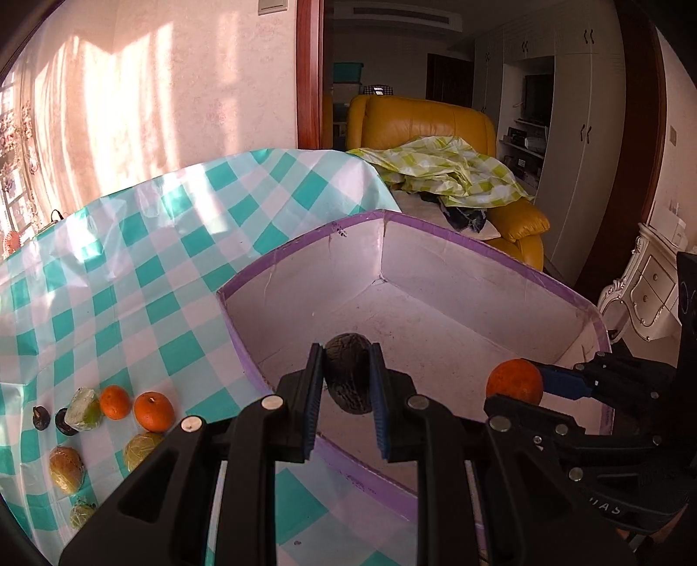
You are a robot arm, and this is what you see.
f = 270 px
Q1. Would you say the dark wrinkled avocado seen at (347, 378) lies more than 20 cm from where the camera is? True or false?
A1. False

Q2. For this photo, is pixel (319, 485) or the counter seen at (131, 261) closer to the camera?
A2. Pixel (319, 485), it seems.

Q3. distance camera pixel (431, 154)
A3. Roughly 101.7 cm from the viewpoint.

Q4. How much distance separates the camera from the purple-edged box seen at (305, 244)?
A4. About 28.5 cm from the camera.

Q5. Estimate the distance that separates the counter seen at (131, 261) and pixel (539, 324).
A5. It's about 67.5 cm.

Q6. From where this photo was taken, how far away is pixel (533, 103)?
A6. Pixel (533, 103) sits about 186.5 cm away.

